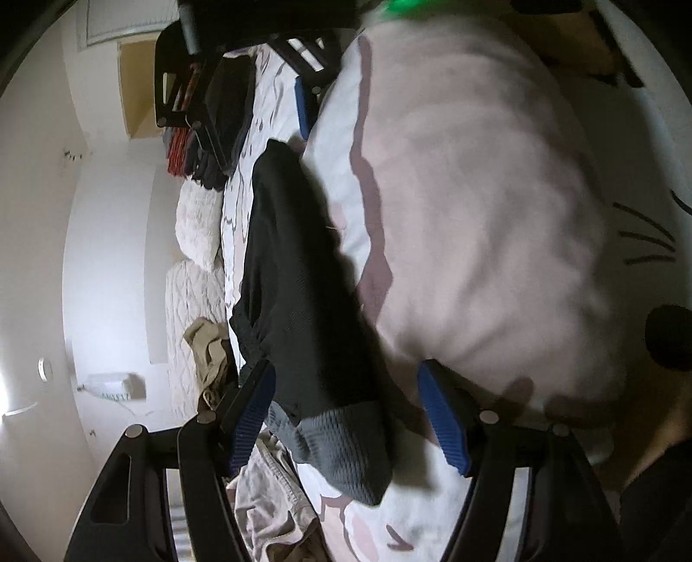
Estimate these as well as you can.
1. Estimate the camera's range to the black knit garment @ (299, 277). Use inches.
about 5.8 inches
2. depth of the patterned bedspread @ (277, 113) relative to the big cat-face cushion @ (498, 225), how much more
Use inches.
about 6.6 inches
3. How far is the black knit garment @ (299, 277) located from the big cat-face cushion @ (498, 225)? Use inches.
about 4.2 inches
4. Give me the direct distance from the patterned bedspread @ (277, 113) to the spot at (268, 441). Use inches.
about 17.8 inches
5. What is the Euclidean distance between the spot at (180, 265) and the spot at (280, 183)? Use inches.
about 39.5 inches
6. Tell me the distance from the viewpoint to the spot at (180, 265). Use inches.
about 37.2 inches
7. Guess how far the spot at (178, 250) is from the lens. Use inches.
about 43.6 inches
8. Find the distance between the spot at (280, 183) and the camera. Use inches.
about 6.6 inches
